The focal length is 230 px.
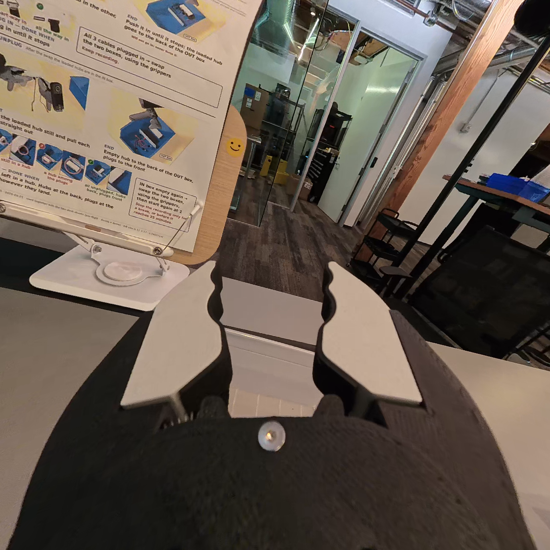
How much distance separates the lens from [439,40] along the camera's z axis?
2.885 m

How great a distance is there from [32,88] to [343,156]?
15.655ft

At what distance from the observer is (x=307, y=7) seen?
150.91 inches

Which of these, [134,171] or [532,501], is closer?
[134,171]

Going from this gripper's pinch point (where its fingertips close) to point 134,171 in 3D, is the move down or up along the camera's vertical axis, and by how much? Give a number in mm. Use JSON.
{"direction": "up", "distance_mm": 135}

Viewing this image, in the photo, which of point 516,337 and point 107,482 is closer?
point 107,482

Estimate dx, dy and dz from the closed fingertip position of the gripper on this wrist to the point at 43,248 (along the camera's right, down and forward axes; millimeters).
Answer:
(-448, -45, 301)

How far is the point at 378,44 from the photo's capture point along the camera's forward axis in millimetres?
3708

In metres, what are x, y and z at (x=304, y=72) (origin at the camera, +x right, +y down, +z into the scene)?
(0.532, -3.627, 4.142)

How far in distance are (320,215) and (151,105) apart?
4305 millimetres

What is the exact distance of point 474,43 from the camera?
1968 mm

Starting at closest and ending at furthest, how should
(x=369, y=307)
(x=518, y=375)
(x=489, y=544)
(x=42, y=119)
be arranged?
(x=489, y=544) < (x=369, y=307) < (x=42, y=119) < (x=518, y=375)

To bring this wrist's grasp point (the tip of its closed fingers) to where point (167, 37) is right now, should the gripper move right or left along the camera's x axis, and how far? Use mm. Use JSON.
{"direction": "left", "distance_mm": 134}

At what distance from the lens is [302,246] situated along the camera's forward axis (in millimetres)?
2829

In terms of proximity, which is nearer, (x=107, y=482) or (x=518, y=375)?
(x=107, y=482)

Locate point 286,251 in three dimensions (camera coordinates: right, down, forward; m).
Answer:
(0.121, -0.257, 2.541)

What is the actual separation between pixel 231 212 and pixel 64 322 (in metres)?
2.803

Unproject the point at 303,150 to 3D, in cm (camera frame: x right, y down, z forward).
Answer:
(55.4, -244.8, 452.8)

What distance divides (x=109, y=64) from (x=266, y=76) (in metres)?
6.042

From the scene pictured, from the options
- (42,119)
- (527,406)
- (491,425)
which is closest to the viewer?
(42,119)

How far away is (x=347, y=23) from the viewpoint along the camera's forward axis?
306.7cm

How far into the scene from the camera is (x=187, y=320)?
0.086 metres

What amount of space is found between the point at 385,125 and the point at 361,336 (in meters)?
4.436

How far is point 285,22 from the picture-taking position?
4.410 meters

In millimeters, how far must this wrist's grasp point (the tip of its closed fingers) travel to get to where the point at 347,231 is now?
4179

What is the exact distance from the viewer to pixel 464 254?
4.016 feet

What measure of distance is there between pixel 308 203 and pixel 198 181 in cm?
480.3
